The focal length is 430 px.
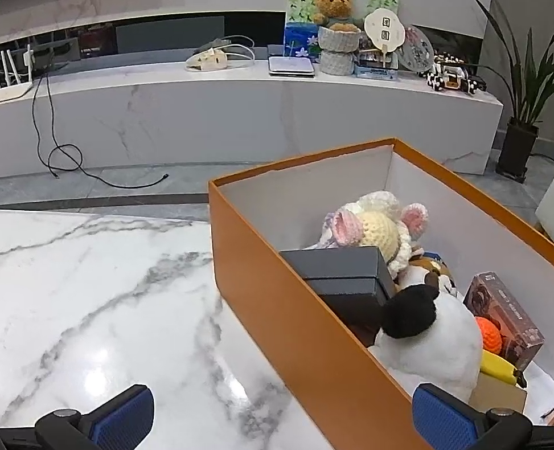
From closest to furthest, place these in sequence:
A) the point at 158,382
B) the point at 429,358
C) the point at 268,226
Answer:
1. the point at 429,358
2. the point at 158,382
3. the point at 268,226

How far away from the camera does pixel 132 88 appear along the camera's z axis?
4.040 ft

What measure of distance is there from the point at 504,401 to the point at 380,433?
0.12 m

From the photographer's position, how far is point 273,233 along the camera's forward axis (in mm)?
401

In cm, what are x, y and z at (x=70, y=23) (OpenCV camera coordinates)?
(-73.7, -75.8, 129.1)

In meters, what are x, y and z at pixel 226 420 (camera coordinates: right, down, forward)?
(-0.037, 0.140, 0.282)

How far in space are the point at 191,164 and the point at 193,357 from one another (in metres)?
1.14

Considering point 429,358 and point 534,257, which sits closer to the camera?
point 429,358

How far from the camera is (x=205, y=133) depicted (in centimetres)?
134.0

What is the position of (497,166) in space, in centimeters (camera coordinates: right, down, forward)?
(85.3, -25.3, 150.2)

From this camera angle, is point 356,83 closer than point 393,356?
No

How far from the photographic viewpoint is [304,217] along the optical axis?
414 mm

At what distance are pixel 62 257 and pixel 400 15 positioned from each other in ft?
4.56

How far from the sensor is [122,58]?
142.1 centimetres

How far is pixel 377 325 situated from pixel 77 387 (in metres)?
0.24

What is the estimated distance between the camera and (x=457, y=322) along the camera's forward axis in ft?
0.73

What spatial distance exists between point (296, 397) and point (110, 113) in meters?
1.22

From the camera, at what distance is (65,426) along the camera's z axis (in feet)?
0.27

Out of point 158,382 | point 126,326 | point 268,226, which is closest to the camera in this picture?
point 158,382

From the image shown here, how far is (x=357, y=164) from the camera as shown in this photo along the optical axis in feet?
1.37

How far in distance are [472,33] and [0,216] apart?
1.58m

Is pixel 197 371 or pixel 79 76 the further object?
pixel 79 76

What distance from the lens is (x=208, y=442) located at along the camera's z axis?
0.27 meters
